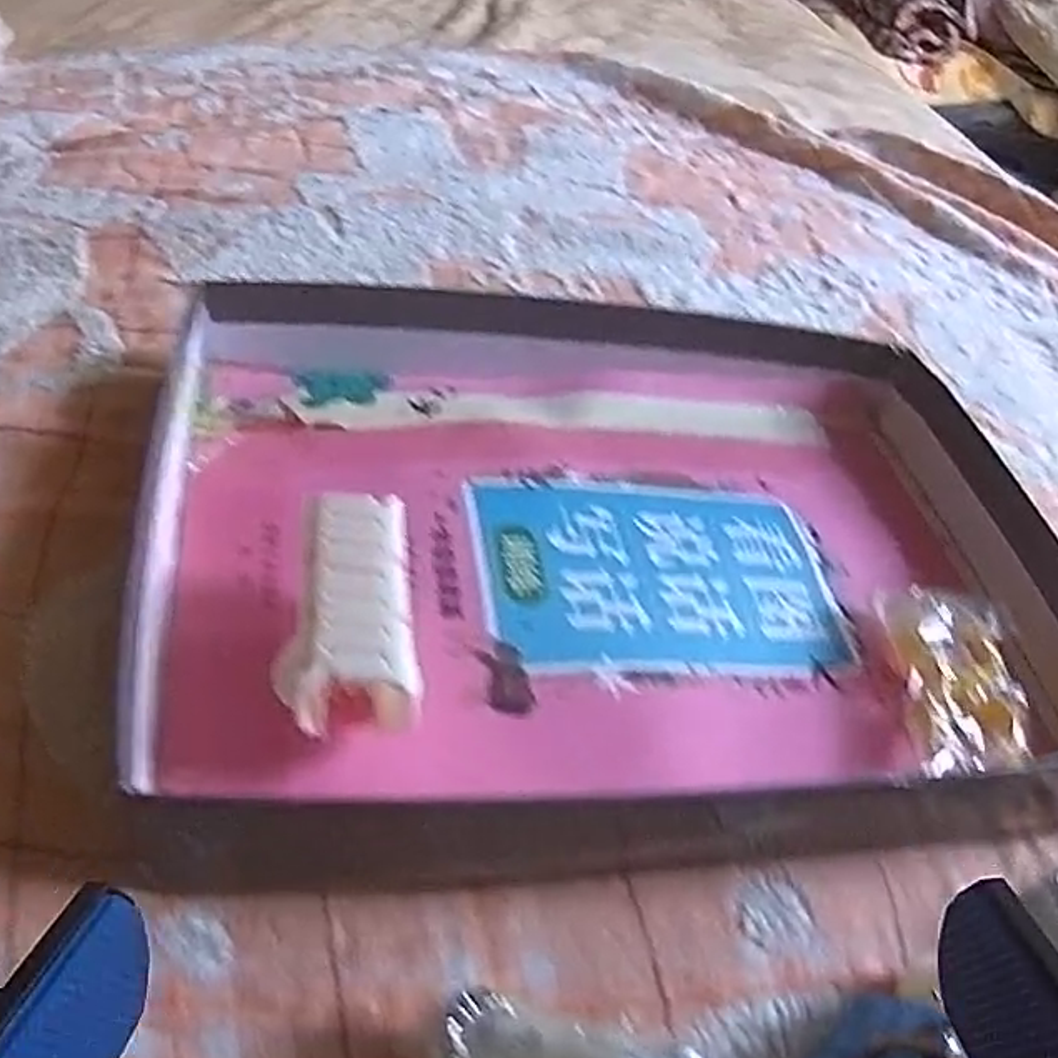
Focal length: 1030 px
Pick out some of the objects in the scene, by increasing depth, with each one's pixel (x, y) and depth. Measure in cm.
white ribbed object: [355, 628]; 24.6 cm
clear plastic packet: [965, 703]; 30.0 cm

